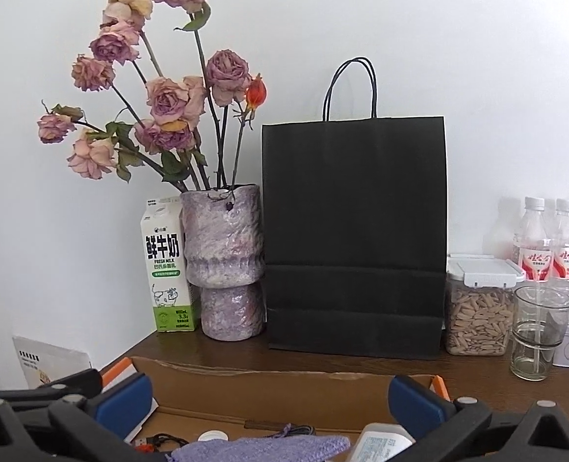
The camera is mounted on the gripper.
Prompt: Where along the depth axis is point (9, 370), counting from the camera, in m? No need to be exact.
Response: It's about 1.04 metres away.

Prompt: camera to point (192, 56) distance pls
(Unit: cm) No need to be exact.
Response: 62 centimetres, roughly.

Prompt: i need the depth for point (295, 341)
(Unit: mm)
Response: Its depth is about 525 millimetres.

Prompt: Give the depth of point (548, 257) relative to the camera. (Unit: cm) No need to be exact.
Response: Approximately 45 centimetres.

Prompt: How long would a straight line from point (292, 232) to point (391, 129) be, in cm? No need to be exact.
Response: 20 centimetres

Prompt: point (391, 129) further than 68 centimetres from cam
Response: no

